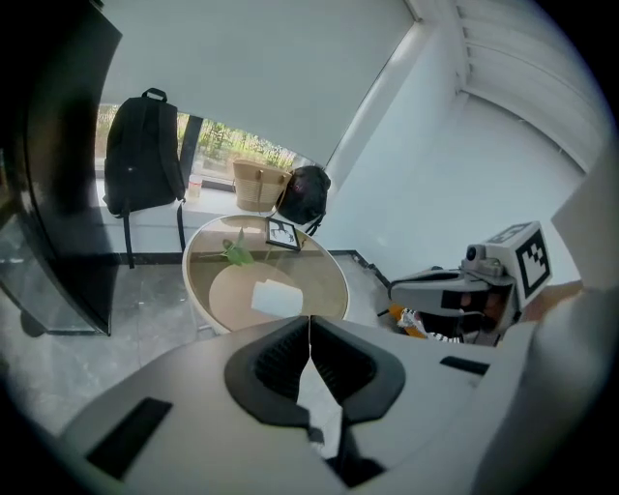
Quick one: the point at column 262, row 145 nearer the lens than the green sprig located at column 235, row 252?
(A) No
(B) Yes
A
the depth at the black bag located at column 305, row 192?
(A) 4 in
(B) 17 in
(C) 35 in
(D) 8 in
C
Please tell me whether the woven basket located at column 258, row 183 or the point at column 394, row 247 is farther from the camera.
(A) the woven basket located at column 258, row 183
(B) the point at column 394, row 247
B
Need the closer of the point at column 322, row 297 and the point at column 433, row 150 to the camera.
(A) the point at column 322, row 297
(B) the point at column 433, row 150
A
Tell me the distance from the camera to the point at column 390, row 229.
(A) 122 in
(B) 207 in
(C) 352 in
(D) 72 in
D
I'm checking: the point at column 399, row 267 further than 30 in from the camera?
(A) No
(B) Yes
B
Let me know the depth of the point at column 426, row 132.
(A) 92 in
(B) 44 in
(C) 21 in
B
